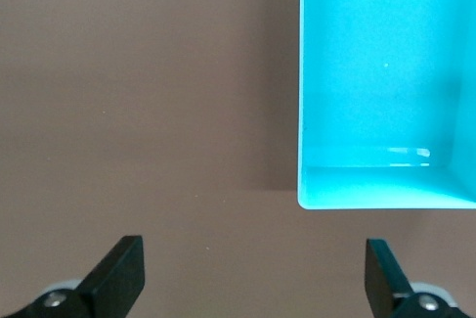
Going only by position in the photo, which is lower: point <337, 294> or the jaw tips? Point <337, 294> is lower in the photo.
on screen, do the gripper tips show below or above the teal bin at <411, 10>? The gripper tips appear below the teal bin at <411, 10> in the frame.
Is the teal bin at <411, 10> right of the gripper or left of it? The teal bin at <411, 10>? right.
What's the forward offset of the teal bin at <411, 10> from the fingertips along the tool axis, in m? Looks like 0.355 meters.
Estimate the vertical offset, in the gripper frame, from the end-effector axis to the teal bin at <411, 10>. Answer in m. Go 0.151 meters up.
